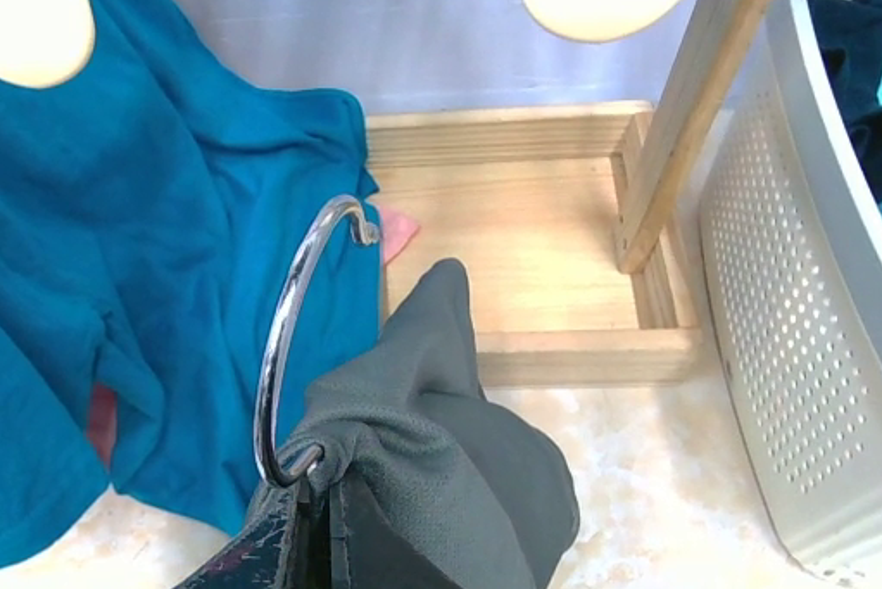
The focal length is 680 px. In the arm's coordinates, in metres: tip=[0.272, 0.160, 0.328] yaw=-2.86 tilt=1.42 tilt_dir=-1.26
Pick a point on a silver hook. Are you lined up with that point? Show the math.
Silver hook: at (297, 470)
Where the gripper would land, going straight down: (328, 489)
Error right in the image ≈ -0.004 m
Error up in the image ≈ -0.002 m
Image right, in the arm's axes = (cos(yaw), sin(yaw)) = (cos(-2.86), sin(-2.86)) = (-0.961, -0.278)
Image up, in the arm's axes = (-sin(yaw), cos(yaw)) = (0.278, -0.961)
Move = error right × image right + error up × image up = -0.004 × (-0.961, -0.278) + (-0.002) × (0.278, -0.961) = (0.003, 0.003) m
Target = tip + move = (0.272, 0.160) + (0.003, 0.003) = (0.275, 0.163) m
Length of the move = √(0.003² + 0.003²) = 0.004 m
Lined up (within 0.02 m)? 0.004 < 0.02, so yes
